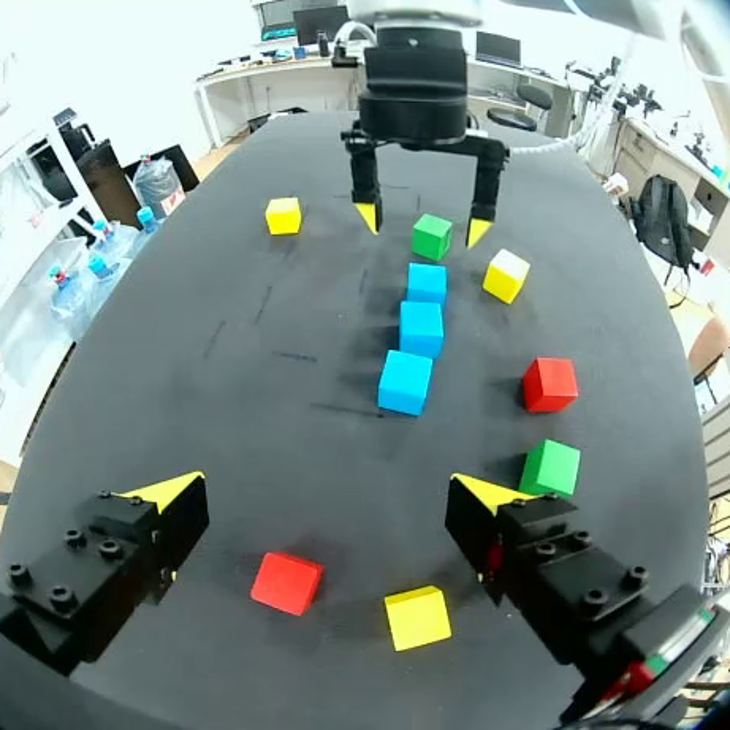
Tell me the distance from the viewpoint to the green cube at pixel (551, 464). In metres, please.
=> Close to 0.160 m.
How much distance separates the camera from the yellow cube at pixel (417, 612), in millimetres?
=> About 130 mm.
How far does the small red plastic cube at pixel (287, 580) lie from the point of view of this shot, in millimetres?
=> 148 mm, roughly.
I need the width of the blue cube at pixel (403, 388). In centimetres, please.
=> Somewhere near 3.1 cm.
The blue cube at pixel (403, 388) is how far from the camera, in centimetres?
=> Maybe 20.2 cm.
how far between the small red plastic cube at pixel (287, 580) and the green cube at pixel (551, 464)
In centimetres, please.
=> approx 16.6 cm
